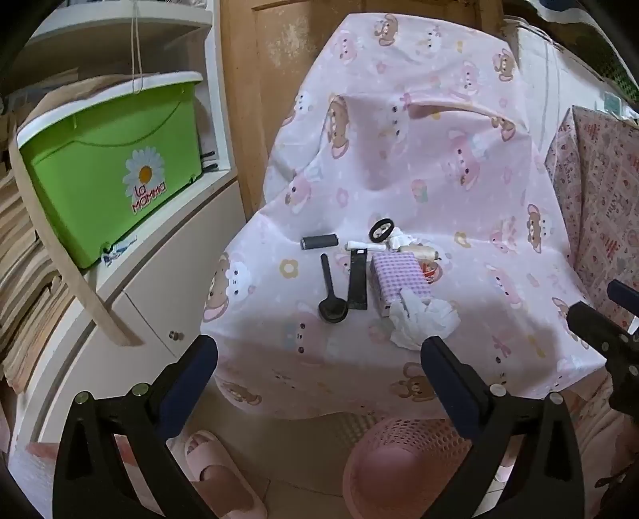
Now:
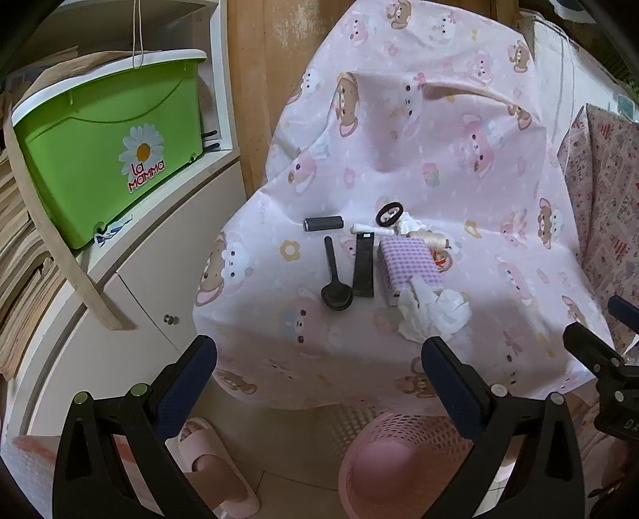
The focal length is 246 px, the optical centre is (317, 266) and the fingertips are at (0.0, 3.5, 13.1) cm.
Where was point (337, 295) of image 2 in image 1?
[334, 308]
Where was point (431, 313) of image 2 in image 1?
[420, 322]
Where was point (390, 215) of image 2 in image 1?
[382, 231]
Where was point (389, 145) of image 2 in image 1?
[378, 165]
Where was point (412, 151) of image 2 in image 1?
[401, 169]
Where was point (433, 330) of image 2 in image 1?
[422, 337]
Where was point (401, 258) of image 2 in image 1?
[392, 272]
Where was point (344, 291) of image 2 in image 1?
[339, 304]
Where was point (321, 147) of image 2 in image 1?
[315, 170]
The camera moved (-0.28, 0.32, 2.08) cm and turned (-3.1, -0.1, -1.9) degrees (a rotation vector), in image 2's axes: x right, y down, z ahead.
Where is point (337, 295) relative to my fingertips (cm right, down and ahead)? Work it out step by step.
Match in image 1: (334, 308)
Lens distortion: small
Without the rotation = (334, 308) rotated by (3.1, 0.1, 1.9) degrees = (333, 295)
Parallax in x = 333 − 337 = -4 px, too small to triangulate
Depth by eye ≈ 22.1 cm
Right of the camera = (x − centre x) × depth / focal length = (337 − 317) × 22.1 / 246 = 1.8 cm
Down from the camera = (y − centre y) × depth / focal length = (295 − 266) × 22.1 / 246 = 2.6 cm
From the fingertips = (right, down, depth) − fingertips = (1.8, 2.6, 22.1) − (0.0, 3.5, 13.1) = (1.8, -0.9, 9.0) cm
If I closed now, would that point be between the fingertips? no
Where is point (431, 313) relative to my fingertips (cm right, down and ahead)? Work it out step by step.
Match in image 1: (420, 322)
Lens distortion: too large to triangulate
Depth by eye ≈ 18.8 cm
Right of the camera ≈ 9.5 cm
Down from the camera ≈ 4.0 cm
From the fingertips = (right, down, depth) − fingertips = (9.5, 4.0, 18.8) − (0.0, 3.5, 13.1) = (9.5, 0.5, 5.7) cm
If I closed now, would that point be between the fingertips? no
